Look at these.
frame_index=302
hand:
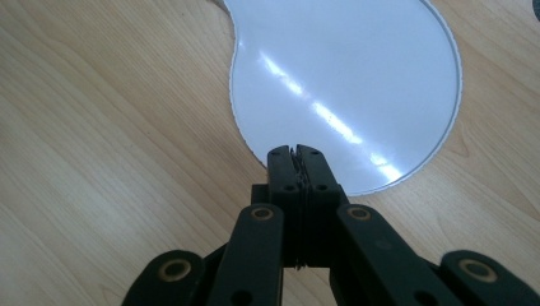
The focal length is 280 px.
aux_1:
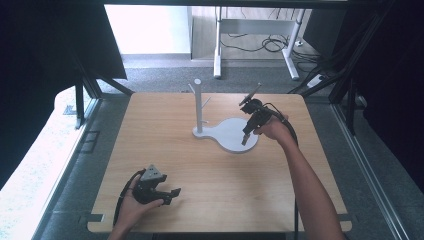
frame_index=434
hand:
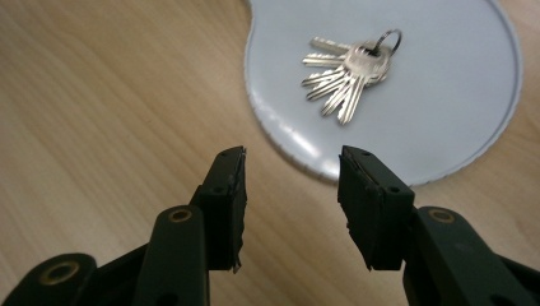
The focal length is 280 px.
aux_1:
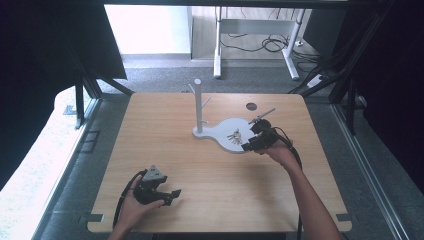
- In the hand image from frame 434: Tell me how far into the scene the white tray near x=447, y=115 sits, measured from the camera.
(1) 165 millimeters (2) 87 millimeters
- (1) 165 millimeters
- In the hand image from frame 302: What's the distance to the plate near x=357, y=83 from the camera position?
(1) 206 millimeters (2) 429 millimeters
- (1) 206 millimeters
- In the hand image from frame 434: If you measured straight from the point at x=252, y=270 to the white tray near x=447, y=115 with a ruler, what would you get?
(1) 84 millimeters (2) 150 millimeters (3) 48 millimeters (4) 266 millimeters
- (2) 150 millimeters
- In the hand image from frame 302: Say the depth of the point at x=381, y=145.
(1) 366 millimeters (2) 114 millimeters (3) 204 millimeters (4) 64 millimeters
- (3) 204 millimeters
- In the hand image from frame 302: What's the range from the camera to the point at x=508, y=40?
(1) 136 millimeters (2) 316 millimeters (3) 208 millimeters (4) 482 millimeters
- (3) 208 millimeters
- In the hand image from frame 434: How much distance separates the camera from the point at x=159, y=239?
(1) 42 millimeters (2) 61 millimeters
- (2) 61 millimeters
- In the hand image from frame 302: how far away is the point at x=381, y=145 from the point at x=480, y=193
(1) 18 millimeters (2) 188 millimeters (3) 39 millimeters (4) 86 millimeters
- (4) 86 millimeters
